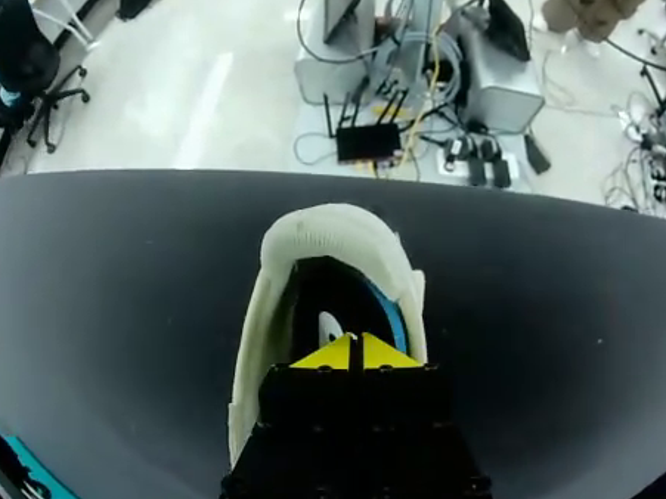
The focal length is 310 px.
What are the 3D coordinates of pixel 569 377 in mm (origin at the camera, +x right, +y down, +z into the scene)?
(173, 103, 170)

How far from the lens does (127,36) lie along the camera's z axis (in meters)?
1.409

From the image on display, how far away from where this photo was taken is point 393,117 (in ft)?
2.991

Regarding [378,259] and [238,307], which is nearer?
[378,259]

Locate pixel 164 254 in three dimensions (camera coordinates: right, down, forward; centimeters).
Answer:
(-13.3, 0.7, 22.2)

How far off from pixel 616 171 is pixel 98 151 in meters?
2.503

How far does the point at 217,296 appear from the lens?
0.691ft

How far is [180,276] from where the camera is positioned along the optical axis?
0.217m

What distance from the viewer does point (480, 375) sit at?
18.1 centimetres

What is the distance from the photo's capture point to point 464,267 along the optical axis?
0.198 metres

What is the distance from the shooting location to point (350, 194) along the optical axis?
217 millimetres

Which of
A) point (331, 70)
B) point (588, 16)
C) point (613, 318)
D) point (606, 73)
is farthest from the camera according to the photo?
point (606, 73)

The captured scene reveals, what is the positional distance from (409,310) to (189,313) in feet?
0.560

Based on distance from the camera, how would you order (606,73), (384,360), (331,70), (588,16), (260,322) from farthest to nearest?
1. (606,73)
2. (588,16)
3. (331,70)
4. (260,322)
5. (384,360)

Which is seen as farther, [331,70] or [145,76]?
[145,76]

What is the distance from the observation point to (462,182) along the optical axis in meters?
0.860

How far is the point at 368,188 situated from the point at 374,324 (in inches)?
4.81

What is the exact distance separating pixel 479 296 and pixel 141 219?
0.891 ft

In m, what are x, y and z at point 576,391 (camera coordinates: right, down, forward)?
(0.181, 0.117, 0.167)

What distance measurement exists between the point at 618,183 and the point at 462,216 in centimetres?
137.2

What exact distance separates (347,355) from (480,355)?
0.134 m

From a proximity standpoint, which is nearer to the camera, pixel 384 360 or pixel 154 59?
pixel 384 360

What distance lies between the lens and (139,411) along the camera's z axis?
0.198 m
